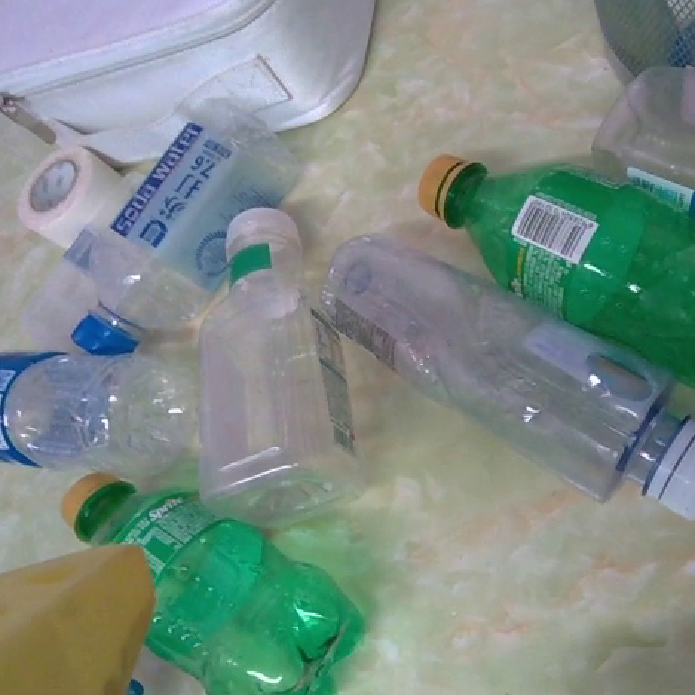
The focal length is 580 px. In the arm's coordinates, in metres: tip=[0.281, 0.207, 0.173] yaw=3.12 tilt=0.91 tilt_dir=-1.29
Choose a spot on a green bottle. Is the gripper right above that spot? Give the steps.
Green bottle: at (682, 288)
Going straight down, the gripper lands at: (583, 583)
Gap right in the picture ≈ 0.053 m
Gap up in the picture ≈ 0.092 m
Picture right, in the arm's axes = (cos(yaw), sin(yaw)) = (cos(3.12), sin(3.12)) = (-1.000, 0.022)
Picture up, in the arm's axes = (-sin(yaw), cos(yaw)) = (-0.022, -1.000)
Move = gap right × picture right + gap up × picture up = 0.053 × (-1.000, 0.022) + 0.092 × (-0.022, -1.000) = (-0.055, -0.091) m
Goal = tip + move = (0.281, 0.207) + (-0.055, -0.091) = (0.226, 0.116) m
Distance to move = √((-0.055)² + (-0.091)²) = 0.106 m
Lined up (within 0.02 m)? 0.106 ≥ 0.02, so no
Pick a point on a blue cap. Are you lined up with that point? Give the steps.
Blue cap: at (94, 336)
Going straight down, the gripper lands at: (583, 583)
Gap right in the picture ≈ -0.242 m
Gap up in the picture ≈ 0.131 m
Picture right, in the arm's axes = (cos(yaw), sin(yaw)) = (cos(3.12), sin(3.12)) = (-1.000, 0.022)
Picture up, in the arm's axes = (-sin(yaw), cos(yaw)) = (-0.022, -1.000)
Move = gap right × picture right + gap up × picture up = -0.242 × (-1.000, 0.022) + 0.131 × (-0.022, -1.000) = (0.239, -0.136) m
Goal = tip + move = (0.281, 0.207) + (0.239, -0.136) = (0.520, 0.071) m
Distance to move = √(0.239² + (-0.136)²) = 0.275 m
Lined up (within 0.02 m)? 0.275 ≥ 0.02, so no
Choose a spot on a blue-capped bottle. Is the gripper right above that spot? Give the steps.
Blue-capped bottle: at (137, 276)
Going straight down, the gripper lands at: (583, 583)
Gap right in the picture ≈ -0.207 m
Gap up in the picture ≈ 0.157 m
Picture right, in the arm's axes = (cos(yaw), sin(yaw)) = (cos(3.12), sin(3.12)) = (-1.000, 0.022)
Picture up, in the arm's axes = (-sin(yaw), cos(yaw)) = (-0.022, -1.000)
Move = gap right × picture right + gap up × picture up = -0.207 × (-1.000, 0.022) + 0.157 × (-0.022, -1.000) = (0.204, -0.162) m
Goal = tip + move = (0.281, 0.207) + (0.204, -0.162) = (0.485, 0.045) m
Distance to move = √(0.204² + (-0.162)²) = 0.260 m
Lined up (within 0.02 m)? 0.260 ≥ 0.02, so no
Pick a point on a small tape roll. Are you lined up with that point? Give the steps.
Small tape roll: at (74, 190)
Going straight down, the gripper lands at: (583, 583)
Gap right in the picture ≈ -0.294 m
Gap up in the picture ≈ 0.248 m
Picture right, in the arm's axes = (cos(yaw), sin(yaw)) = (cos(3.12), sin(3.12)) = (-1.000, 0.022)
Picture up, in the arm's axes = (-sin(yaw), cos(yaw)) = (-0.022, -1.000)
Move = gap right × picture right + gap up × picture up = -0.294 × (-1.000, 0.022) + 0.248 × (-0.022, -1.000) = (0.289, -0.254) m
Goal = tip + move = (0.281, 0.207) + (0.289, -0.254) = (0.570, -0.047) m
Distance to move = √(0.289² + (-0.254)²) = 0.385 m
Lined up (within 0.02 m)? 0.385 ≥ 0.02, so no
